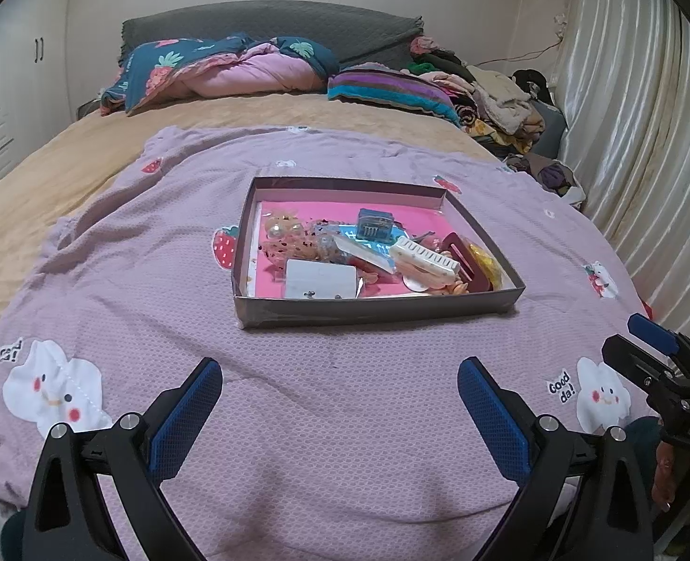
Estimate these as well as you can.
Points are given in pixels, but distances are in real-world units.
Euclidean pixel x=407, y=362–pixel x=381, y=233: 169 millimeters
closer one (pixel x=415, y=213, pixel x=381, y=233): pixel x=381, y=233
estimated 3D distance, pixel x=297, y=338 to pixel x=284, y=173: 312 millimeters
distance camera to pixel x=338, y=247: 278 millimeters
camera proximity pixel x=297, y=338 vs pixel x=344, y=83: pixel x=297, y=338
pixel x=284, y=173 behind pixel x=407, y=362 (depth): 207 millimeters
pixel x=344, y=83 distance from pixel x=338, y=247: 1097 millimeters
